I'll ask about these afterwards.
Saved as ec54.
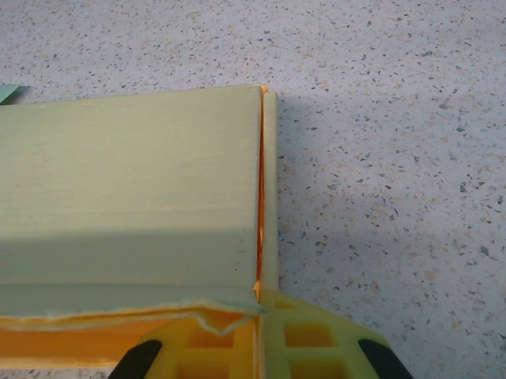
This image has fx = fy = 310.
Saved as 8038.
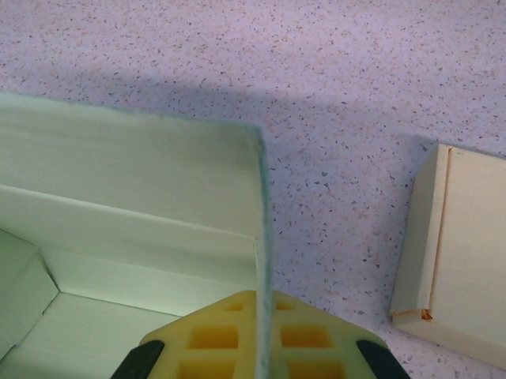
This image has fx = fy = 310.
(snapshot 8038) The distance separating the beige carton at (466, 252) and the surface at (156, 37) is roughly 31.6 cm.
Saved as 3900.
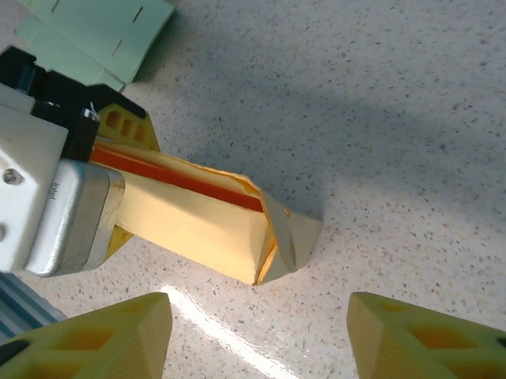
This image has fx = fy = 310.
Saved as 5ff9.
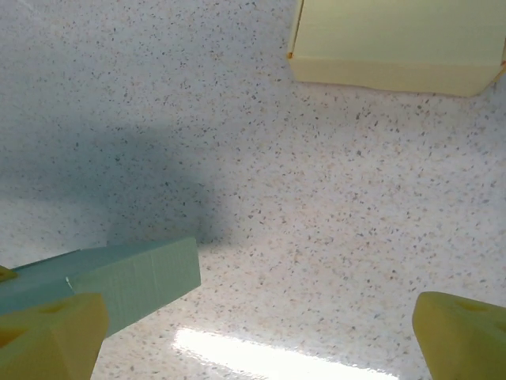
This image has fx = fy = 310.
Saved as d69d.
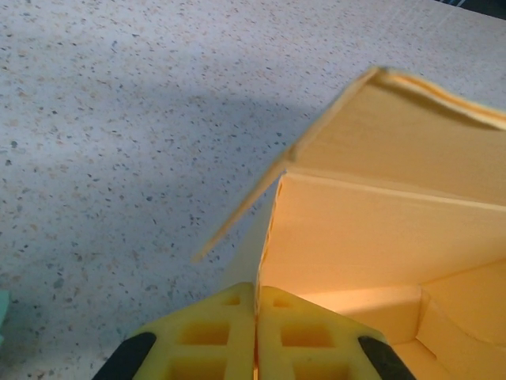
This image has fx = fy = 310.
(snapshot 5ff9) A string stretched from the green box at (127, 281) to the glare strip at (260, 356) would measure 15.3 cm.
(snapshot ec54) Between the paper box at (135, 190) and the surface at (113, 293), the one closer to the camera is the surface at (113, 293).
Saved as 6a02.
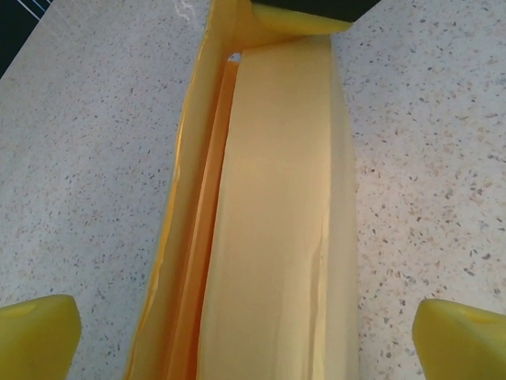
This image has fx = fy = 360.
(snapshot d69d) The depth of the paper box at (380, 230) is 10.8 cm.
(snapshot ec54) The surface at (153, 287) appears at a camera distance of 8.2 cm.
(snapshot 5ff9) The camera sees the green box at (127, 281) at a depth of 18.3 cm.
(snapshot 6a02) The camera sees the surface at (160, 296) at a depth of 10.7 cm.
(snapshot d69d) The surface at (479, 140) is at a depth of 7.8 cm.
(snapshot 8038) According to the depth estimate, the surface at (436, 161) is 18.0 cm from the camera.
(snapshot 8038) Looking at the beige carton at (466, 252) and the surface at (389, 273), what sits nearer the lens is the beige carton at (466, 252).
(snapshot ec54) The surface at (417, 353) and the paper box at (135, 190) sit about 12.4 cm from each other.
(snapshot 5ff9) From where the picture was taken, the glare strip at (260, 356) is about 27.4 cm away.
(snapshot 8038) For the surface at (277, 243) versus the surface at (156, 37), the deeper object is the surface at (156, 37).
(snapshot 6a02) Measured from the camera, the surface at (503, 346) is 6.8 cm away.
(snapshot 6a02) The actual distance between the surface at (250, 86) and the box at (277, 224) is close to 5.7 cm.
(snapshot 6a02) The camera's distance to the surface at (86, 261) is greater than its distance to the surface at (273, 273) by 17.5 cm.
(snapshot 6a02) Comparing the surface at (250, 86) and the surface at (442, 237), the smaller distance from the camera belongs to the surface at (250, 86).
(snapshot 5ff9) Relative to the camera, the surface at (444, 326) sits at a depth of 7.9 cm.
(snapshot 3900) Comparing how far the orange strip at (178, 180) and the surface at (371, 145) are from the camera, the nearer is the orange strip at (178, 180).
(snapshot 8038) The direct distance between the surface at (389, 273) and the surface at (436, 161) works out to 7.3 cm.
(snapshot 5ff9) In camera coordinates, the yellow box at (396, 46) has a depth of 21.8 cm.
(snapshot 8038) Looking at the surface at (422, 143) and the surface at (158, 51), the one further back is the surface at (158, 51).
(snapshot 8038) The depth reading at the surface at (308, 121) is 24.8 cm.
